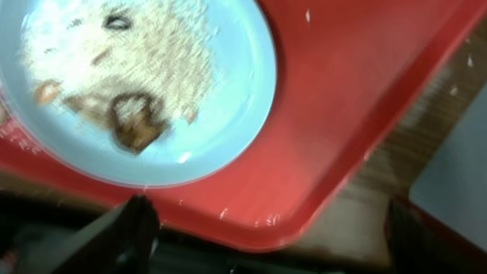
<question>Lateral offset, tool tip to the rice at pixel [149, 58], in centimetres? Count right as positive.</question>
<answer>-8.6</answer>
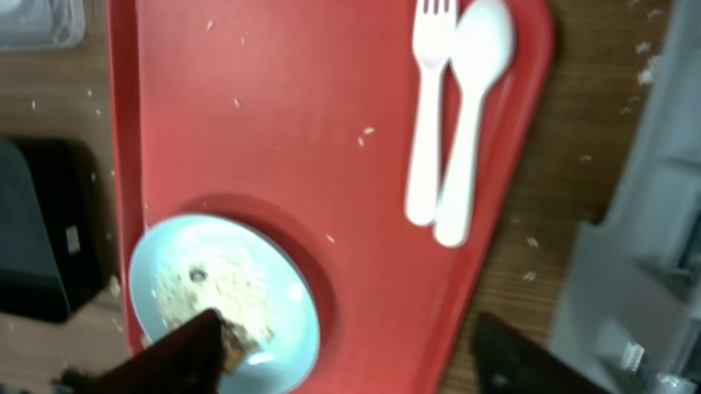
<question>Lateral offset, tool tip to the white fork at pixel [434, 23], in centimetres? Count right as positive.</question>
<answer>5.1</answer>
